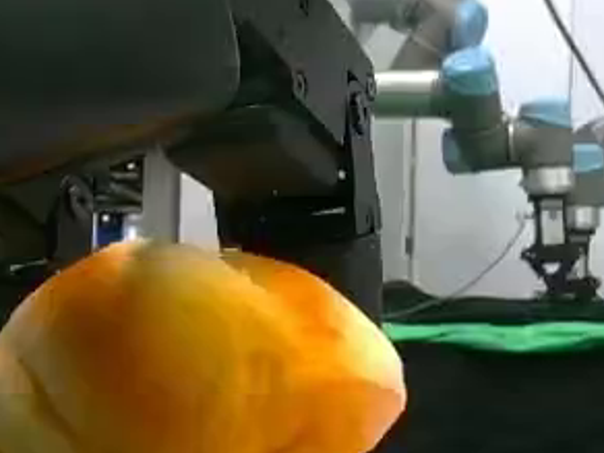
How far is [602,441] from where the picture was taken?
0.763 metres

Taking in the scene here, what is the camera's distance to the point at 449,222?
2.023 meters

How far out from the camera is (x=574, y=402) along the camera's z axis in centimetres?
76.9

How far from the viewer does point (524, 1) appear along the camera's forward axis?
2.064 meters

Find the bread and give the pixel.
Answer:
(168, 377)

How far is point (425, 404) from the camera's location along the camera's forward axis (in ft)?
2.561

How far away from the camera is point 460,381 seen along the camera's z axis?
0.781 metres

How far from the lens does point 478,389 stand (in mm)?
779

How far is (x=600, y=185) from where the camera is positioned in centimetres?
133.9
